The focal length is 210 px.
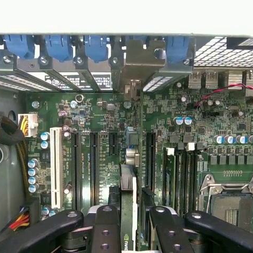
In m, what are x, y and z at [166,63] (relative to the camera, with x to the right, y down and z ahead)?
(0.022, -0.035, 0.118)

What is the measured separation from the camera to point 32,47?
0.354 feet

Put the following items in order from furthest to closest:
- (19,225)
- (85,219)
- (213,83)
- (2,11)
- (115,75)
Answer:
(213,83) > (19,225) > (115,75) > (85,219) > (2,11)

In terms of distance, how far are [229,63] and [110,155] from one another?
144 mm

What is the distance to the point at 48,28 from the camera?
7.6 cm

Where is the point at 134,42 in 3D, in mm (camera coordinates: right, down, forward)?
(4, -43, 107)

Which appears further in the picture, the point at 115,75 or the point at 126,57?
the point at 115,75

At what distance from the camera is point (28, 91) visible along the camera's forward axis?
0.215 m

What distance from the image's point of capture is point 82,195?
0.748 ft

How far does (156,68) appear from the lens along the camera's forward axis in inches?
4.56

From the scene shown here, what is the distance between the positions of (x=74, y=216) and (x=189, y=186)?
170 mm

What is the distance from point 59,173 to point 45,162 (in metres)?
0.022

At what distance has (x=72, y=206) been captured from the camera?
0.743 ft

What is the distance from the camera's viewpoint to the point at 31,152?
8.75 inches

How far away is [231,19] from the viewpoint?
7.9cm

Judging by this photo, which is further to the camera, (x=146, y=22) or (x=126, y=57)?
(x=126, y=57)

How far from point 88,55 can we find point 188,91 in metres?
0.149

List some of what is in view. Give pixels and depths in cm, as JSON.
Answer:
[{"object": "green motherboard", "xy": [215, 121], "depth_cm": 23.4}, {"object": "gpu", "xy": [129, 182], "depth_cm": 14.6}, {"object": "empty CPU socket", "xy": [234, 203], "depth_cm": 23.7}]
